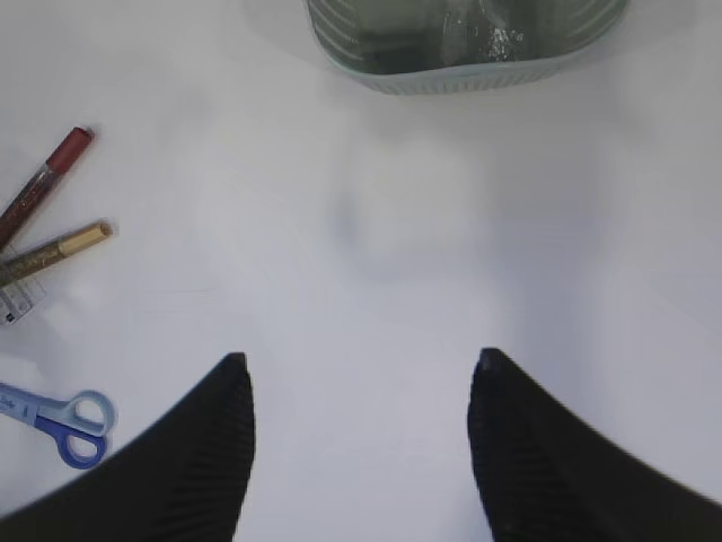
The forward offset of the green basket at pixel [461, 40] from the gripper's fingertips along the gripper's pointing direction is 25.9 cm.
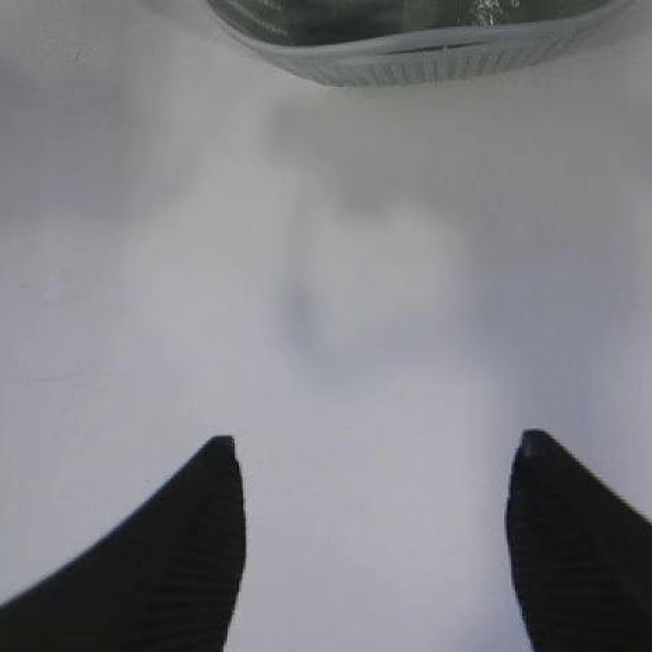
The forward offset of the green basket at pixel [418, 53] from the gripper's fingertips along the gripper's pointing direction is 12.9 cm.
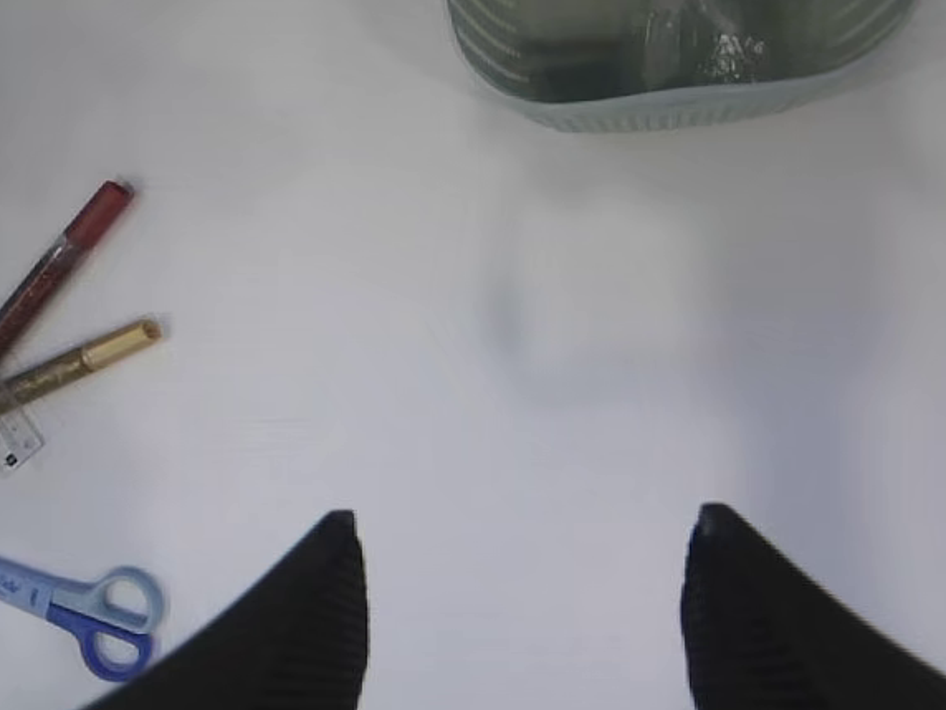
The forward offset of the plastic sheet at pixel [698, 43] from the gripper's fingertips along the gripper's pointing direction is 24.1 cm.
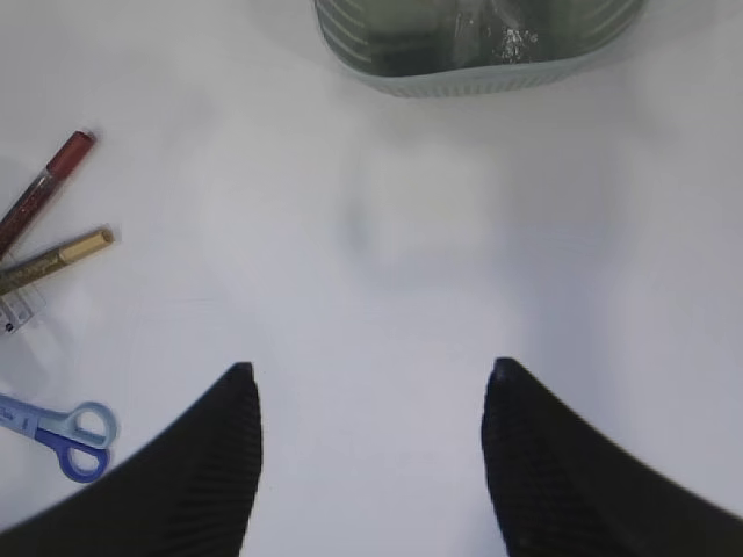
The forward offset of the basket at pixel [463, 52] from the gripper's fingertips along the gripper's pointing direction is 25.8 cm.
